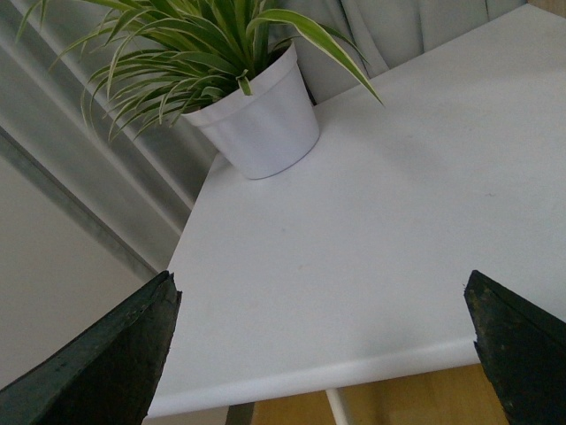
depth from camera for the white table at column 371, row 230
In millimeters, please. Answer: 334 millimeters
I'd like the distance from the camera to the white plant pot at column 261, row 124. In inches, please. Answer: 17.9 inches
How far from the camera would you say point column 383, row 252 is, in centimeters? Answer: 30.7 centimeters
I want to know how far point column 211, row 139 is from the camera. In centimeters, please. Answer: 49.3 centimeters
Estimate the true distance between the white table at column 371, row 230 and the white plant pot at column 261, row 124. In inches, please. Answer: 8.3 inches
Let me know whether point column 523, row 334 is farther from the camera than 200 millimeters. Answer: Nope
